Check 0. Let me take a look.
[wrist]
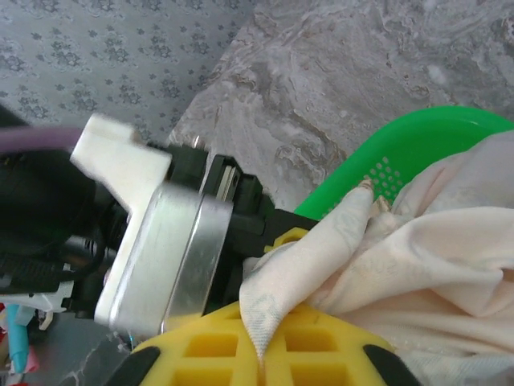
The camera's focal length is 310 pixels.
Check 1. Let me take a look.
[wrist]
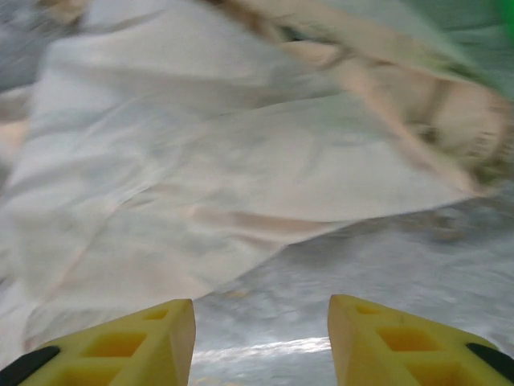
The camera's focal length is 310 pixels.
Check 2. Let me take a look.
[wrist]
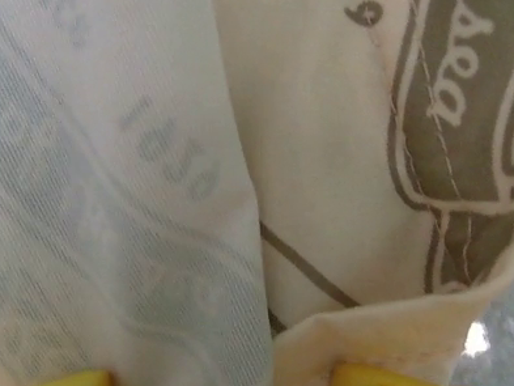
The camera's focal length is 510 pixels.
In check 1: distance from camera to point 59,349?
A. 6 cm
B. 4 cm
A
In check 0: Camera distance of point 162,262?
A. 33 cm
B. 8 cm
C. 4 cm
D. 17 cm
B
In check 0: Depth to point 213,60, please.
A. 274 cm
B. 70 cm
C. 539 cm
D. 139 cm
B
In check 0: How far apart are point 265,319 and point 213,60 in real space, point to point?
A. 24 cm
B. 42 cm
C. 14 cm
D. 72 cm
D
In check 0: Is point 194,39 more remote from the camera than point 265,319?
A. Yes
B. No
A
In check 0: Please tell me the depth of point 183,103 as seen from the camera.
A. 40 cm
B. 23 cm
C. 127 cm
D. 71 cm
D
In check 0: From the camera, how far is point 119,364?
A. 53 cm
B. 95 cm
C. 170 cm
A
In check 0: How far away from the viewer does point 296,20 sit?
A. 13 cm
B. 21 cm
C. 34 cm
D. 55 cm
D
